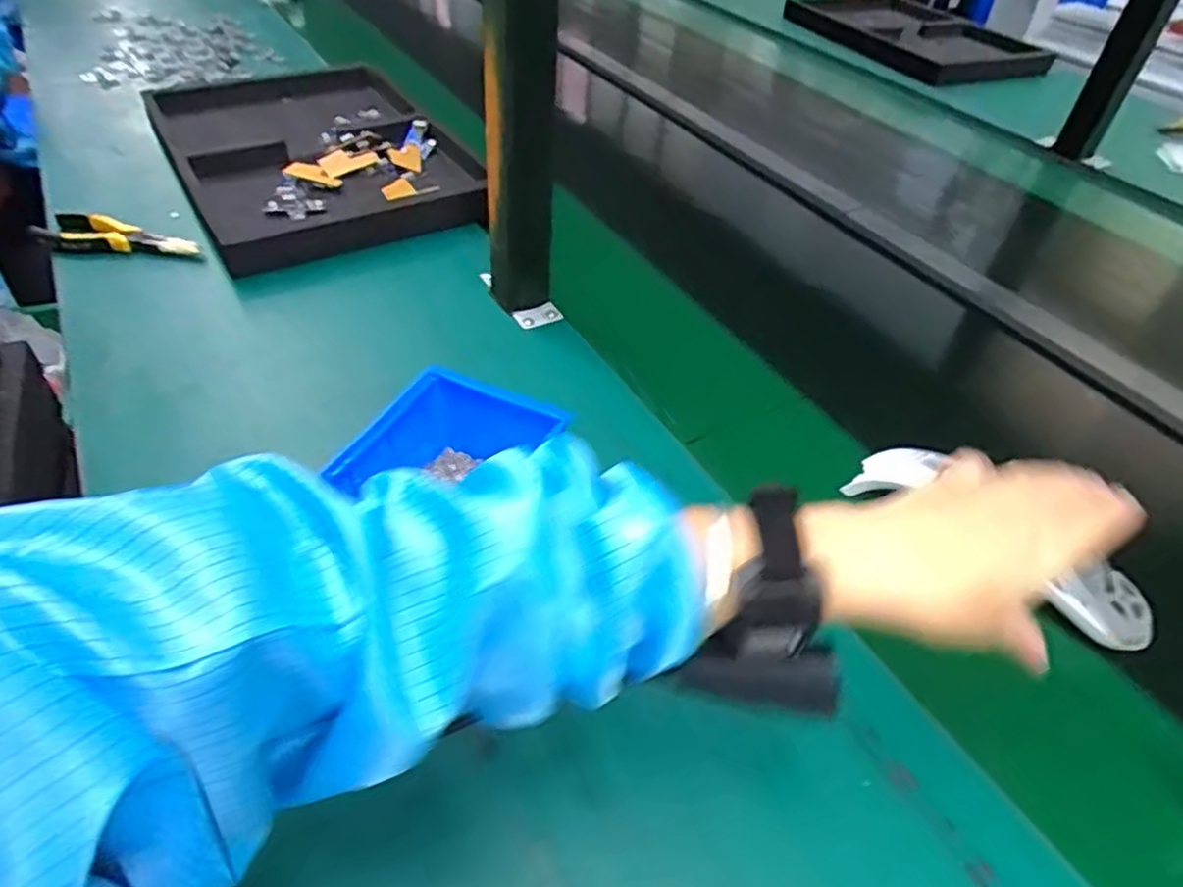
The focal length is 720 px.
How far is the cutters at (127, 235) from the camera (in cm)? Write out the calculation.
Edge pixels: (29, 232), (193, 241)
Physical span ≈ 15.4 cm
Apparent span = √((193 − 29)² + (241 − 232)²) = 164 px
Depth = focal length × physical span ÷ apparent span = 720 × 15.4 ÷ 164 = 67.6 cm
